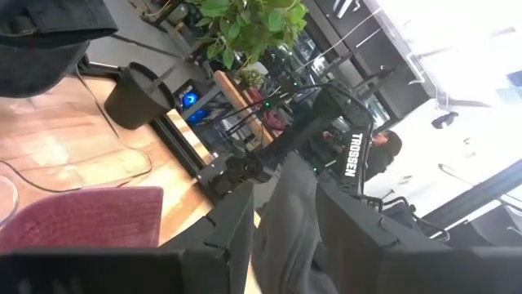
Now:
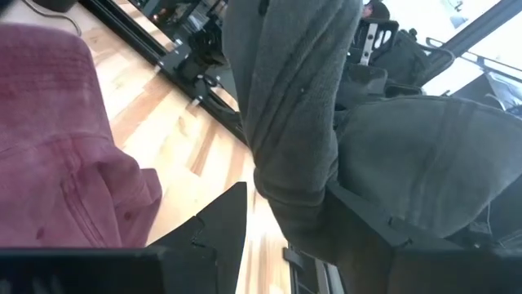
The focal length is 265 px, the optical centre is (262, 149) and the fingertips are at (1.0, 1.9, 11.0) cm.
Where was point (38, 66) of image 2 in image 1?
[130, 218]
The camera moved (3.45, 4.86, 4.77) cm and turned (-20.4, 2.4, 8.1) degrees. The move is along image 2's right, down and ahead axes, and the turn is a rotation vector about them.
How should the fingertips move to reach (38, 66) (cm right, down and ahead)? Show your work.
In image 1: (130, 218)
Lens distortion: small
Without the rotation = (130, 218) rotated by (20.4, -2.4, -8.1) degrees = (126, 141)
Disparity in x = 126 - 38 = 88 px
Pixels from centre = 126 - 262 = -136 px
Depth = (focal length * move right - pixels from centre * move ahead) / disparity = (265 * 3.45 - (-136) * 4.77) / 88 = (914.25 - (-648.72)) / 88 = 1562.97 / 88 = 17.8 cm
Right of the camera ≈ -15.3 cm
Down from the camera ≈ -5.6 cm
Offset = (right, down, depth) - fingertips = (-15.3, -5.6, 17.8) - (1.0, 1.9, 11.0) = (-16.3, -7.5, 6.8) cm
Would closing now pinch that exact spot? no
